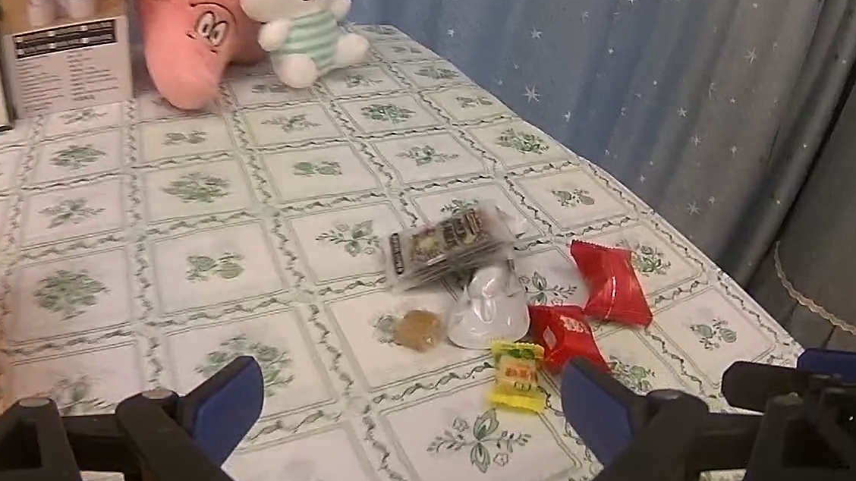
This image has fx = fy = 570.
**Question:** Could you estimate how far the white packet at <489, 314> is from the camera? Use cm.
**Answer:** The camera is 33.1 cm from the white packet at <489, 314>.

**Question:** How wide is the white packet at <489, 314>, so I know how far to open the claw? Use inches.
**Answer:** 1.9 in or so.

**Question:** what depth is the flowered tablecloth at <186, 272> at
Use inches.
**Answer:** Close to 13.8 in.

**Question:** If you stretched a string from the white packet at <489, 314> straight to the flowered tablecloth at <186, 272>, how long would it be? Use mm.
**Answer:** The distance is about 195 mm.

